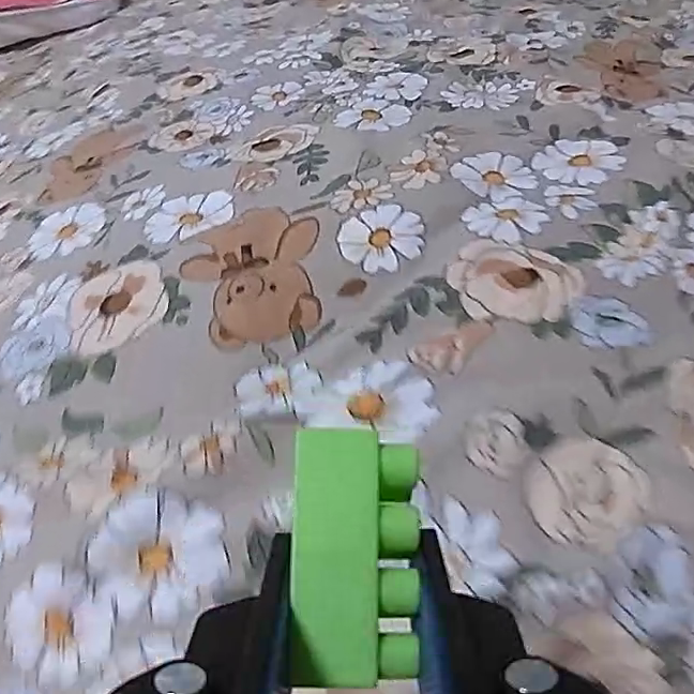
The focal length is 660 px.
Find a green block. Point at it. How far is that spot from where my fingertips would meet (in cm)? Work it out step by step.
Where the fingertips would meet: pixel (352, 567), depth: about 13.1 cm
Green block: pixel (351, 524), depth: about 10.4 cm
Forward = object depth - fingertip depth = 10.4 - 13.1 = -2.7 cm
Right of the fingertips: about 0.0 cm
Down from the fingertips: about -1.4 cm
Total distance = sqrt(forward^2 + right^2 + down^2) = sqrt((-2.7)^2 + 0.0^2 + (-1.4)^2) = 3.0 cm
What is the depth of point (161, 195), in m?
0.564
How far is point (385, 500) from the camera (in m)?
0.111
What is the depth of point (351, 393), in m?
0.371
